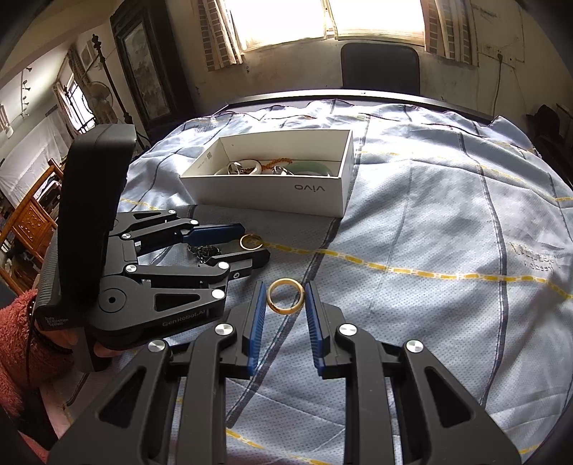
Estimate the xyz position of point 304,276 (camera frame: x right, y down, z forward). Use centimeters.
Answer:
(1.6, 3.2, 16.7)

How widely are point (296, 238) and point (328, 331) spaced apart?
123mm

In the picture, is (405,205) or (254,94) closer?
(405,205)

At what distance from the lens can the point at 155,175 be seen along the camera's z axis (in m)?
0.34

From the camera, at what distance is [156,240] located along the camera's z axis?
6.12 inches

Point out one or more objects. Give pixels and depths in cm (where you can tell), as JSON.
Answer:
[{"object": "chain", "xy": [202, 250]}, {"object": "blue checked cloth", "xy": [448, 233], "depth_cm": 15.7}, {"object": "pink fuzzy sleeve", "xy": [14, 340]}, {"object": "gold ring", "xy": [251, 247]}, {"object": "amber-yellow ring", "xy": [285, 310]}]

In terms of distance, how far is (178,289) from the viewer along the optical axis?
0.362ft

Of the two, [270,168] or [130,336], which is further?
[270,168]

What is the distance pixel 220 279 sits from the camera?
0.434 feet

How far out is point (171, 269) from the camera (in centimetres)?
12.1

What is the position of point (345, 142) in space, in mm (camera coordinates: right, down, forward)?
(70, -106, 231)

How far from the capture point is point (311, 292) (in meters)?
0.11

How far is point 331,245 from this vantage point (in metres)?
0.18

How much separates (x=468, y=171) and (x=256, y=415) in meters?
0.31

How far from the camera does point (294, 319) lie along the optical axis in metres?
0.15

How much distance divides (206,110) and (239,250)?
171.0 centimetres

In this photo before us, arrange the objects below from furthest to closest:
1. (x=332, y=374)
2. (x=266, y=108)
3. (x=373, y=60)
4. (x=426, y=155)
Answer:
(x=373, y=60)
(x=266, y=108)
(x=426, y=155)
(x=332, y=374)

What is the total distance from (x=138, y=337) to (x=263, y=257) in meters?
0.11
